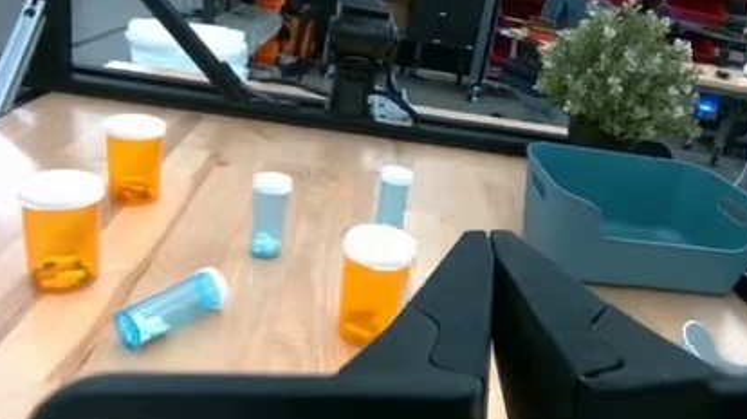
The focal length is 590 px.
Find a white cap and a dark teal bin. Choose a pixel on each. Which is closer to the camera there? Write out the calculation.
White cap: pixel (379, 246), depth ≈ 35.6 cm
Dark teal bin: pixel (639, 221), depth ≈ 60.6 cm
Compare the depths: 35.6 < 60.6
Closer to the camera: white cap
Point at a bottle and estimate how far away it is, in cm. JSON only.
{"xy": [195, 297], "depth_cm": 35.3}
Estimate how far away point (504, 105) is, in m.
4.037
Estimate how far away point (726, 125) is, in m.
3.649
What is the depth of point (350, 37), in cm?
70.9
